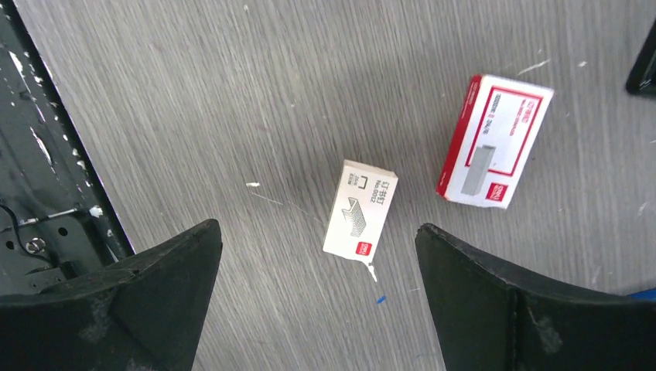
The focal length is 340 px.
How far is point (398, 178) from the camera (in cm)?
18.5
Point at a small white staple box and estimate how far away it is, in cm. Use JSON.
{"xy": [507, 103], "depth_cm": 16.8}
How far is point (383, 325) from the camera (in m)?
0.23
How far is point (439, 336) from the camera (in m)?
0.12
